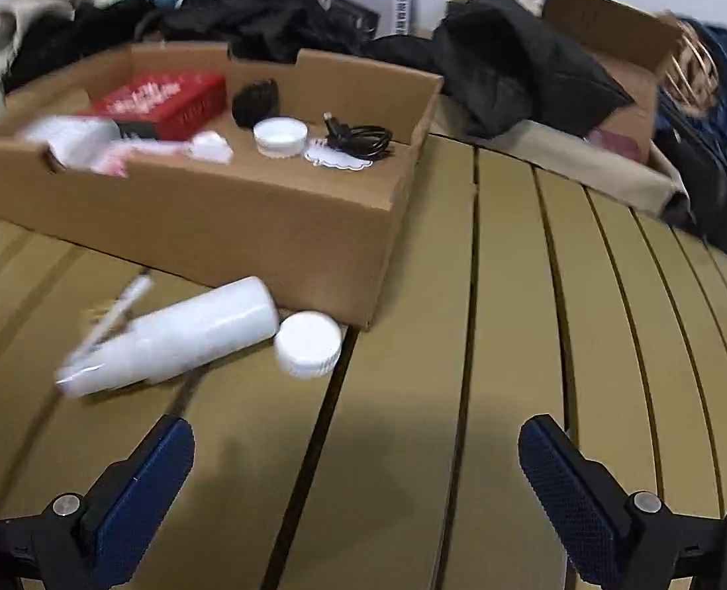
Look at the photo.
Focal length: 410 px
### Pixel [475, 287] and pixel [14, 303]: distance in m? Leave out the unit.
0.27

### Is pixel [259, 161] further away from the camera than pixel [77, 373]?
yes

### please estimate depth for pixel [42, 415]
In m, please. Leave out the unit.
0.13

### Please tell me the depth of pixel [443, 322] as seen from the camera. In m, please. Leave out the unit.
0.21

